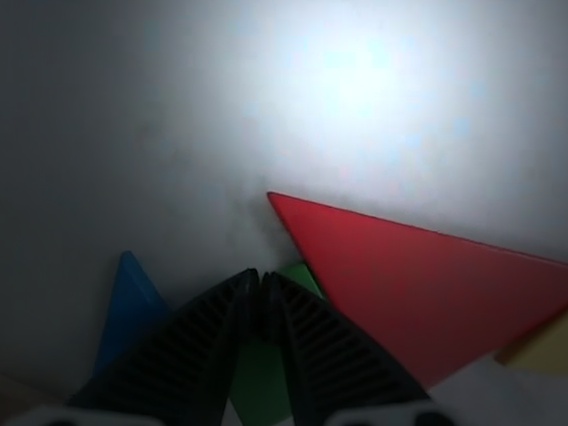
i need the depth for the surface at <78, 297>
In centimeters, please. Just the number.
13.3

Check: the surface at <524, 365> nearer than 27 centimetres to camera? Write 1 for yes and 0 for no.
1

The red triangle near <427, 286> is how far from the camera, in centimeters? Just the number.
12.4

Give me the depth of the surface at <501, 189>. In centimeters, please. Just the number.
13.6

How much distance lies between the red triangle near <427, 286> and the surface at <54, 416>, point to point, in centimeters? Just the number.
9.1

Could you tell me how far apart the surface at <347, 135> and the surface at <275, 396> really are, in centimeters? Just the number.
7.6

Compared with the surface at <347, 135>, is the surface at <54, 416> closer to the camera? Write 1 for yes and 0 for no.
1

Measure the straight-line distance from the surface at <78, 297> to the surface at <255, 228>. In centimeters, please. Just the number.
5.5

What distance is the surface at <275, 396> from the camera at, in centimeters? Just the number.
12.7

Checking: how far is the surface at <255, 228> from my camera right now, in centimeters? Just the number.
13.4

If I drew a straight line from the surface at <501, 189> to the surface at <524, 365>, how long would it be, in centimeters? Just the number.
4.8

